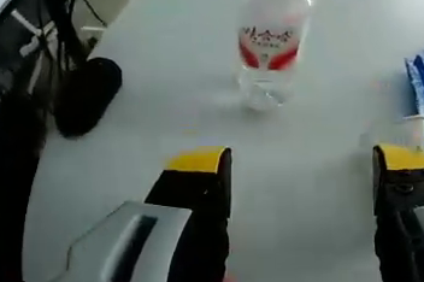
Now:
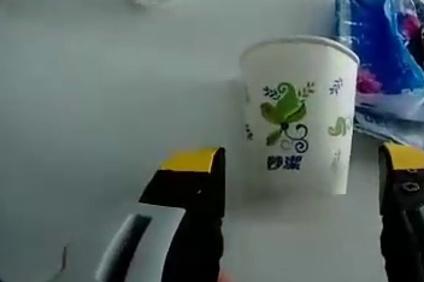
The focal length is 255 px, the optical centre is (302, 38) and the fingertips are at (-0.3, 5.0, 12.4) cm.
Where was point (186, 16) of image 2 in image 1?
[298, 116]
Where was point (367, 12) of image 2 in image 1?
out of view
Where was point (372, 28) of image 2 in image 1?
out of view
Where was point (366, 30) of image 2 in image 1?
out of view
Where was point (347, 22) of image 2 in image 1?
[421, 88]
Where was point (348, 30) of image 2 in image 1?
[423, 95]
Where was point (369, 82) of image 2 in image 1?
out of view
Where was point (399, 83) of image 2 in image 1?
out of view
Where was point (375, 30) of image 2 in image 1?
out of view
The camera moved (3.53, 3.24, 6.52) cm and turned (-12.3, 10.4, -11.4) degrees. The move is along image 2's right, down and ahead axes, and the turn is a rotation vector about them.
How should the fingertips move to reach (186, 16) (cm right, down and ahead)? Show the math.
Match in image 1: (298, 116)
Lens distortion: too large to triangulate
Depth ≈ 18.3 cm
Right of the camera ≈ -9.1 cm
Down from the camera ≈ -1.7 cm
Offset = (right, down, depth) - fingertips = (-9.1, -1.7, 18.3) - (-0.3, 5.0, 12.4) = (-8.8, -6.7, 5.9) cm
If I closed now, would that point be between the fingertips? no
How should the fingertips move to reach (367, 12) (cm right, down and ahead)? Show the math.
Match in image 1: out of view, so can't triangulate
Depth ≈ 22.9 cm
Right of the camera ≈ 6.0 cm
Down from the camera ≈ -2.3 cm
Offset = (right, down, depth) - fingertips = (6.0, -2.3, 22.9) - (-0.3, 5.0, 12.4) = (6.3, -7.3, 10.5) cm
If I closed now, would that point be between the fingertips? no
